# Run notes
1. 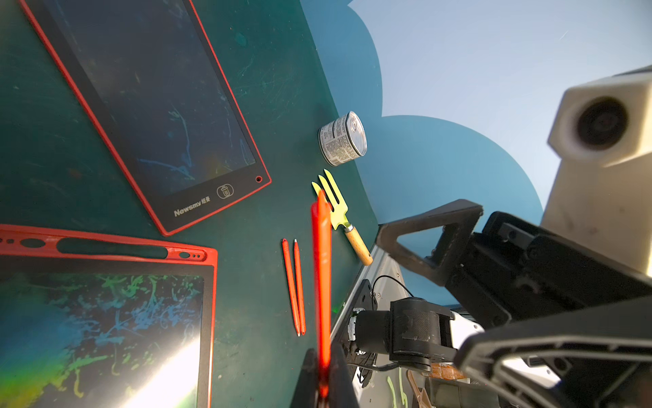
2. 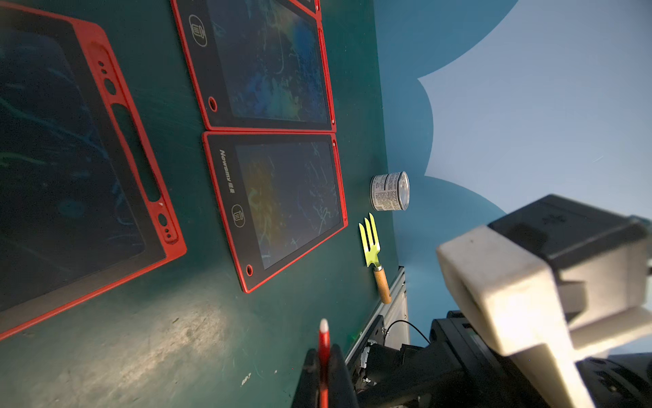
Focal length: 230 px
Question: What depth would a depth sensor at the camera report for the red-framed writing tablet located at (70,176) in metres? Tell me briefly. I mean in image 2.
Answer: 0.129 m from the camera.

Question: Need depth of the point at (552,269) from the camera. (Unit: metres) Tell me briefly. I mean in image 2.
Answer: The depth is 0.066 m.

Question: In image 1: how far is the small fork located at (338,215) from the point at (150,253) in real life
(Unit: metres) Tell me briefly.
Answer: Somewhere around 0.284 m.

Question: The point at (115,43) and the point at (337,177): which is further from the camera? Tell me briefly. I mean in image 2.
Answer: That would be the point at (337,177).

